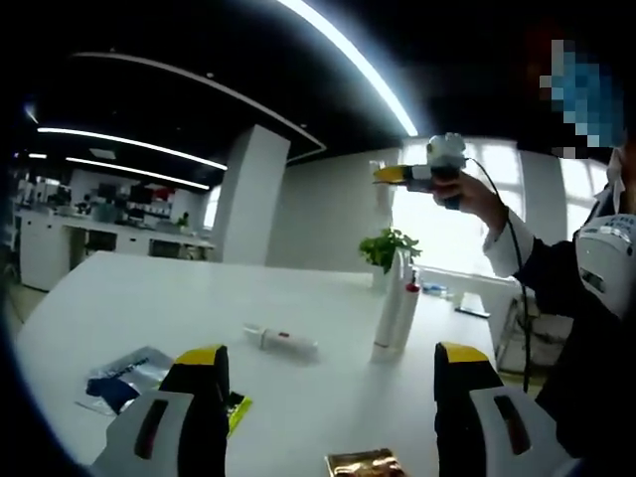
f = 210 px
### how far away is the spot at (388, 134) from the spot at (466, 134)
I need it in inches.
approx. 49 in

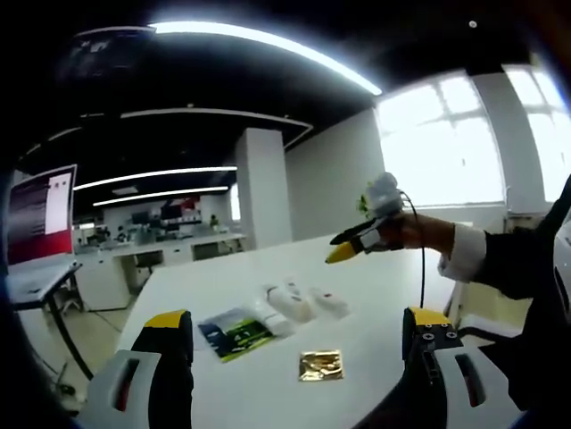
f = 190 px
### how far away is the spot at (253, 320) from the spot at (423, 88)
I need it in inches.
approx. 117 in

